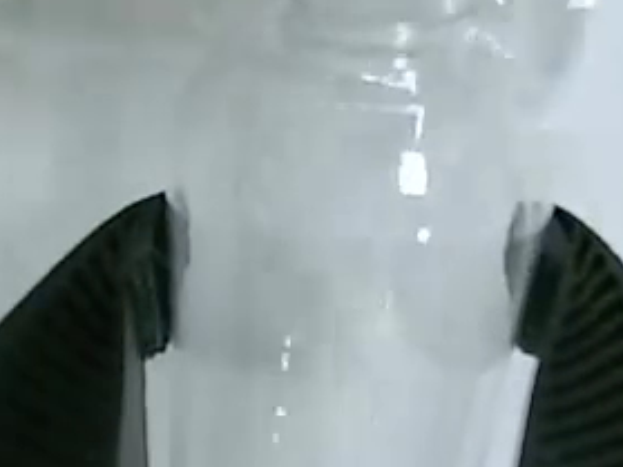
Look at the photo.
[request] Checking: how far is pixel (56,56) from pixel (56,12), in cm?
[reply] 0.8cm.
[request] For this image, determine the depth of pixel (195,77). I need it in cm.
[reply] 16.9cm.
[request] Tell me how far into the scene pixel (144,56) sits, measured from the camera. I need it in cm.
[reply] 17.0cm.
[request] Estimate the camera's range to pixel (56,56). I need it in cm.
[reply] 17.1cm.
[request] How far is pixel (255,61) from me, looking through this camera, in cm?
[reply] 16.7cm.
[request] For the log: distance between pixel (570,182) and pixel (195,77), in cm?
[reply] 6.6cm.
